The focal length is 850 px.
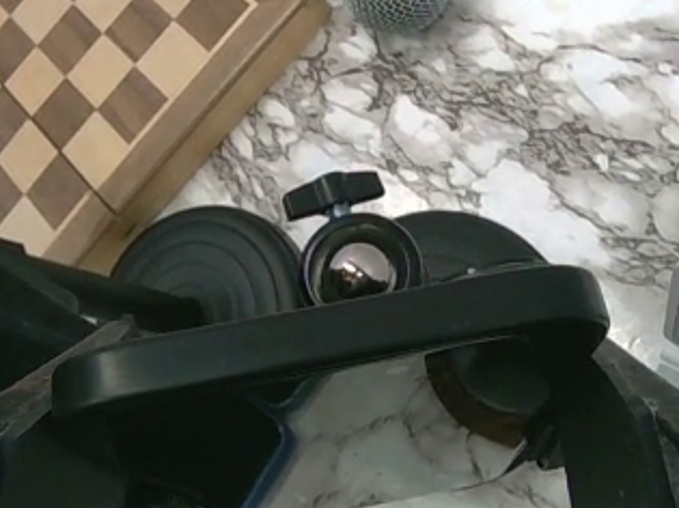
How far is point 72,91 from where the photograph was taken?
439 millimetres

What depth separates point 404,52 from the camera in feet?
1.299

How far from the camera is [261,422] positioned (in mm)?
131

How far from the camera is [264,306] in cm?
38.0

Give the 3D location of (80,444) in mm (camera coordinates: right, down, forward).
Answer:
(-36, 26, 119)

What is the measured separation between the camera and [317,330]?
0.102 meters

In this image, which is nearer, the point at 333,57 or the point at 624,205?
the point at 624,205

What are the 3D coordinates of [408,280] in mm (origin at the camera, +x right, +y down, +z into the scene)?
(15, 6, 178)

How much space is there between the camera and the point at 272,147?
414mm

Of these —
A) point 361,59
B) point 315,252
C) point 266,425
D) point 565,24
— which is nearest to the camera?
point 266,425

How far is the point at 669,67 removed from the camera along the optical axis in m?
0.345

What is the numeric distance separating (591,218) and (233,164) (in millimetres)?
176

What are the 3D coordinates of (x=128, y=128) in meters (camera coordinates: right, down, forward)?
(-0.103, -0.062, 0.419)

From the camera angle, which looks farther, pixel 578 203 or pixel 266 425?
pixel 578 203

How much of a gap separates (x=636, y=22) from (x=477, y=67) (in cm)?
7.2

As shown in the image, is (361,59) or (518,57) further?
(361,59)

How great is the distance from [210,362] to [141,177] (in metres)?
0.323

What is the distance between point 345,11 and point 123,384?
342mm

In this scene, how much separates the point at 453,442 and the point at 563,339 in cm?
4.4

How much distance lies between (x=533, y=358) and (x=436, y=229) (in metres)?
0.225

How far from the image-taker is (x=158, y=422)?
4.86 inches

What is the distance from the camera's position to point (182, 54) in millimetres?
416

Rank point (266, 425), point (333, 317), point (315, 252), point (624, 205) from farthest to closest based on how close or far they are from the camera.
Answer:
point (624, 205) > point (315, 252) > point (266, 425) > point (333, 317)
